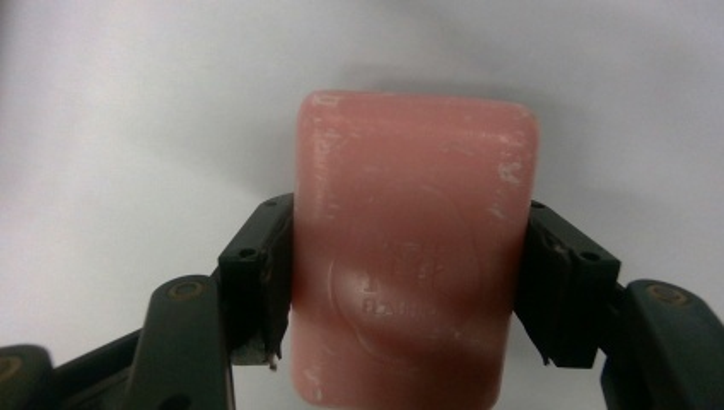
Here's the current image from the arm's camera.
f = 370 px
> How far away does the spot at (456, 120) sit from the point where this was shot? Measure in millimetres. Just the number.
67
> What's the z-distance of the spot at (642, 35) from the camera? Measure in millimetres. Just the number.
103
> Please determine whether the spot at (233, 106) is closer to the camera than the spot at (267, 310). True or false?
False
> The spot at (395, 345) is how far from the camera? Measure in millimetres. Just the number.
73
